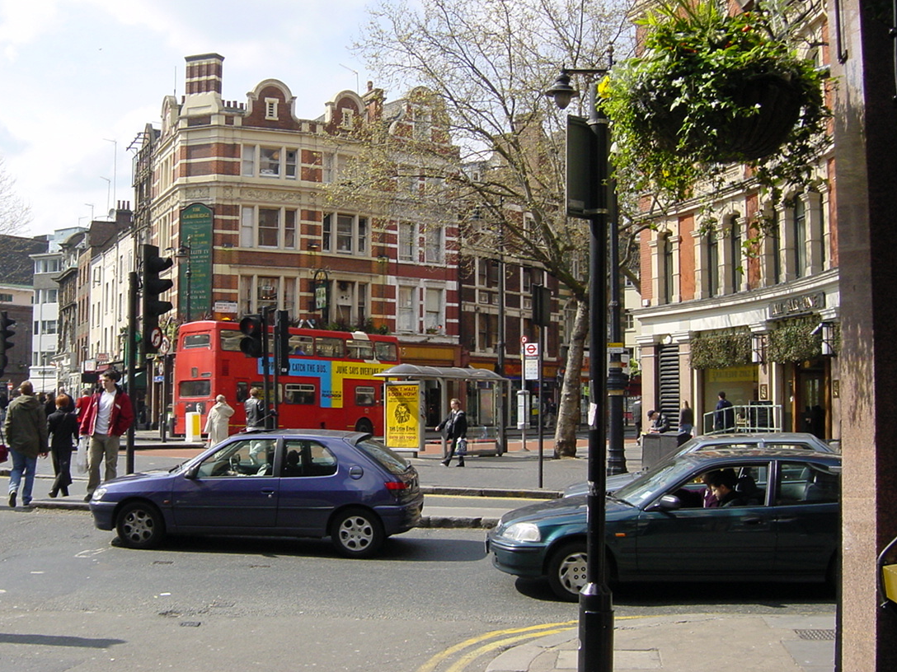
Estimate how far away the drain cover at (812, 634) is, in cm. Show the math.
Endpoints: (795, 633), (835, 634)
True size: about 29.0 cm
Size in pixels = sqrt((835 - 795)^2 + (634 - 633)^2) = 40 px
Focal length: about 990 px
Depth = focal length * true size / size in pixels = 990 * 29.0 / 40 = 717.8 cm
